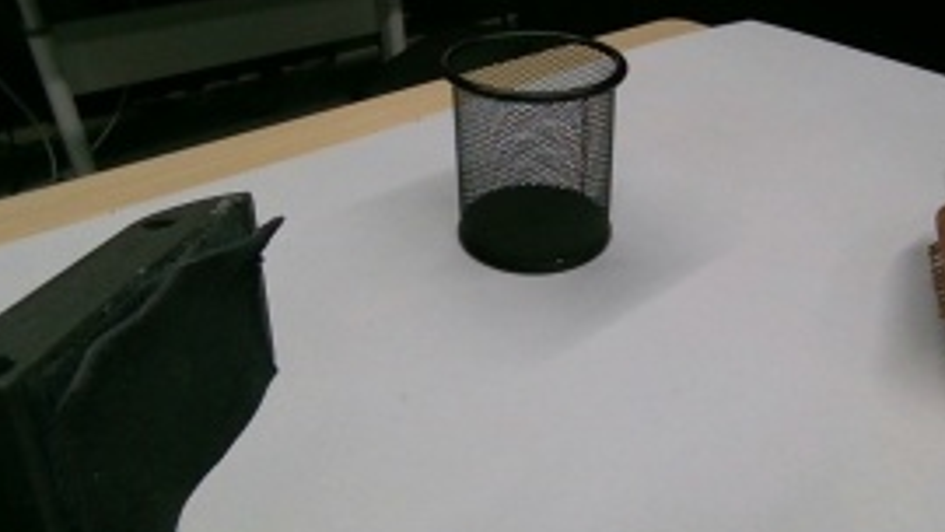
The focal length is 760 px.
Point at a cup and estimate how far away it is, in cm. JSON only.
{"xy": [533, 152], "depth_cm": 35.1}
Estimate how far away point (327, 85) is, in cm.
223.1
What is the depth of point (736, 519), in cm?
26.5
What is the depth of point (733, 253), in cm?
40.8
